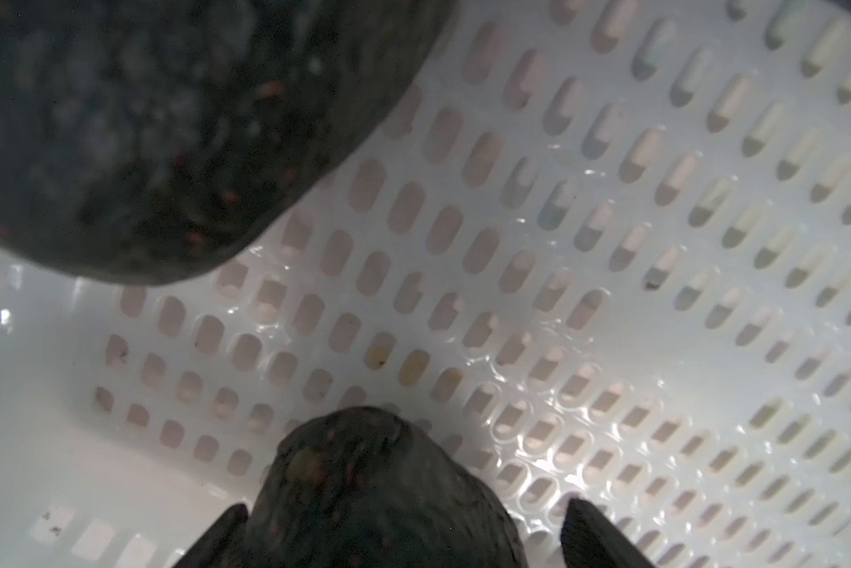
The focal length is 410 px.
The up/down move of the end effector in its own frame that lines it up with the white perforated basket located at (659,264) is 5.0 cm up.
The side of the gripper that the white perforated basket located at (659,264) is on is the right.
